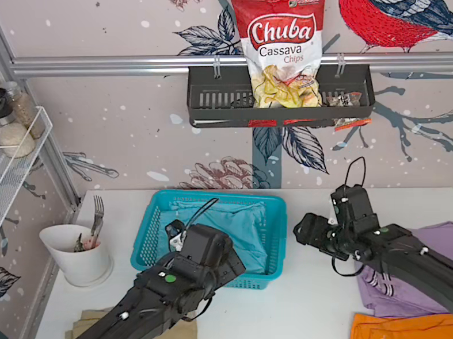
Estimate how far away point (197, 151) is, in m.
1.178
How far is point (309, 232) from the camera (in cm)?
86.6
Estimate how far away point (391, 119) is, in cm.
112.1
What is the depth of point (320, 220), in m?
0.854
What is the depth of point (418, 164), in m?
1.226
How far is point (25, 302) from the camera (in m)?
1.071
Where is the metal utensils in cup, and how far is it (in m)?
(92, 241), 1.020 m
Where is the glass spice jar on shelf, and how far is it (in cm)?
(27, 110), 87.5 cm
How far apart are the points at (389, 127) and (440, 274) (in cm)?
66.2
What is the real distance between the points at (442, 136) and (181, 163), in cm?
73.9
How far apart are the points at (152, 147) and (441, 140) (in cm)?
80.8
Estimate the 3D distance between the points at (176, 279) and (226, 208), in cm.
52.1
